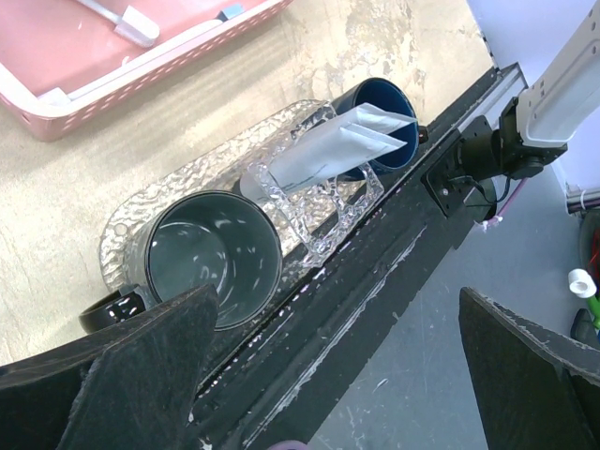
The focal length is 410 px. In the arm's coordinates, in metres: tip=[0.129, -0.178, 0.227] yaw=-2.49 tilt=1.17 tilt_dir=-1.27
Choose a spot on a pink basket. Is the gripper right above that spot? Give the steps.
Pink basket: pixel (35, 46)
Going straight down, the gripper lands at: (167, 301)
Error right in the image ≈ -0.106 m
Error up in the image ≈ 0.174 m
Image right, in the arm's axes = (cos(yaw), sin(yaw)) = (cos(-2.49), sin(-2.49)) = (-0.795, -0.606)
Image up, in the arm's axes = (-sin(yaw), cos(yaw)) = (0.606, -0.795)
Move = error right × image right + error up × image up = -0.106 × (-0.795, -0.606) + 0.174 × (0.606, -0.795) = (0.190, -0.074) m
New position = tip + move = (0.129, -0.178) + (0.190, -0.074) = (0.319, -0.252) m
Length of the move = √(0.190² + (-0.074)²) = 0.204 m
Lined up (within 0.02 m)? 0.204 ≥ 0.02, so no
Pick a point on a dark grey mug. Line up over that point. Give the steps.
Dark grey mug: pixel (209, 243)
Going straight down, the gripper lands at: (167, 301)
Error right in the image ≈ 0.024 m
Error up in the image ≈ 0.047 m
Image right, in the arm's axes = (cos(yaw), sin(yaw)) = (cos(-2.49), sin(-2.49)) = (-0.795, -0.606)
Image up, in the arm's axes = (-sin(yaw), cos(yaw)) = (0.606, -0.795)
Move = error right × image right + error up × image up = 0.024 × (-0.795, -0.606) + 0.047 × (0.606, -0.795) = (0.009, -0.052) m
New position = tip + move = (0.129, -0.178) + (0.009, -0.052) = (0.138, -0.230) m
Length of the move = √(0.009² + (-0.052)²) = 0.053 m
Lined up before the move (within 0.02 m)? 0.053 ≥ 0.02, so no
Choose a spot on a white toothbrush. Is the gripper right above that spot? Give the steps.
White toothbrush: pixel (137, 28)
Going straight down, the gripper lands at: (167, 301)
Error right in the image ≈ -0.049 m
Error up in the image ≈ 0.207 m
Image right, in the arm's axes = (cos(yaw), sin(yaw)) = (cos(-2.49), sin(-2.49)) = (-0.795, -0.606)
Image up, in the arm's axes = (-sin(yaw), cos(yaw)) = (0.606, -0.795)
Move = error right × image right + error up × image up = -0.049 × (-0.795, -0.606) + 0.207 × (0.606, -0.795) = (0.164, -0.135) m
New position = tip + move = (0.129, -0.178) + (0.164, -0.135) = (0.293, -0.313) m
Length of the move = √(0.164² + (-0.135)²) = 0.212 m
Lined up (within 0.02 m)? 0.212 ≥ 0.02, so no
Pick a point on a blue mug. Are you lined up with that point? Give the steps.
Blue mug: pixel (377, 93)
Going straight down, the gripper lands at: (167, 301)
Error right in the image ≈ 0.155 m
Error up in the image ≈ 0.203 m
Image right, in the arm's axes = (cos(yaw), sin(yaw)) = (cos(-2.49), sin(-2.49)) = (-0.795, -0.606)
Image up, in the arm's axes = (-sin(yaw), cos(yaw)) = (0.606, -0.795)
Move = error right × image right + error up × image up = 0.155 × (-0.795, -0.606) + 0.203 × (0.606, -0.795) = (0.000, -0.255) m
New position = tip + move = (0.129, -0.178) + (0.000, -0.255) = (0.129, -0.433) m
Length of the move = √(0.000² + (-0.255)²) = 0.255 m
Lined up (within 0.02 m)? 0.255 ≥ 0.02, so no
